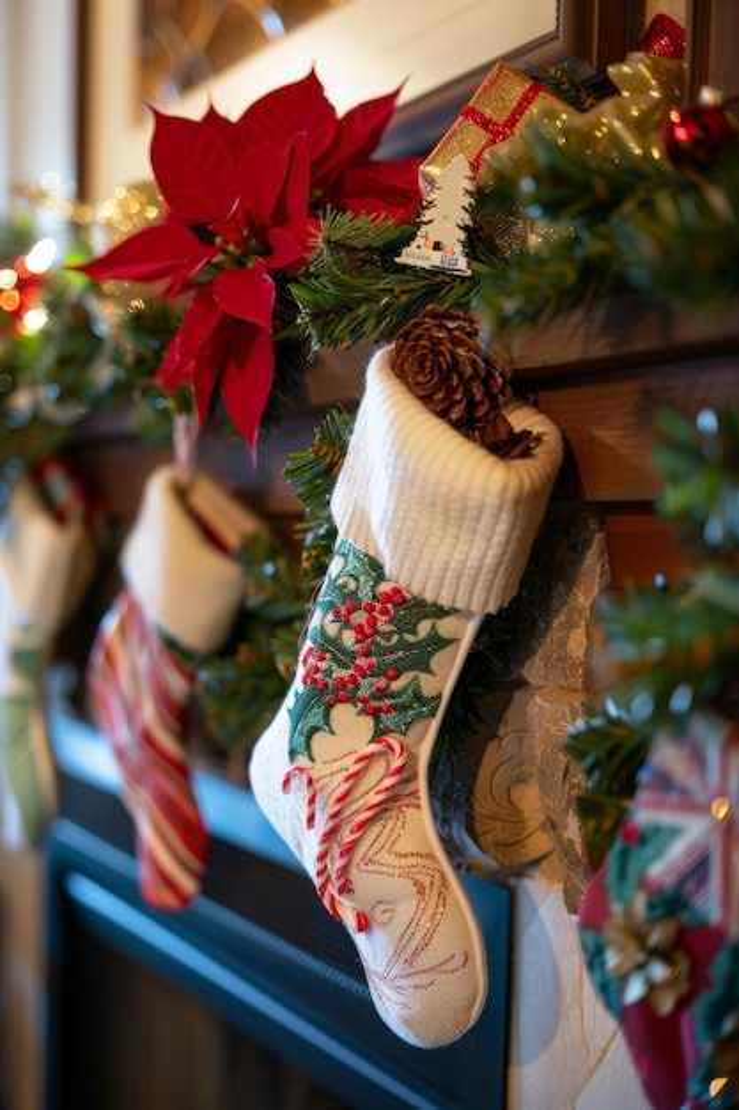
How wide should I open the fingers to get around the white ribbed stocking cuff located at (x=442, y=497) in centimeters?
Around 15.0 cm.
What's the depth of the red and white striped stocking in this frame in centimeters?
Around 148.2 cm.
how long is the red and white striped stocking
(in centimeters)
Around 41.3 cm.
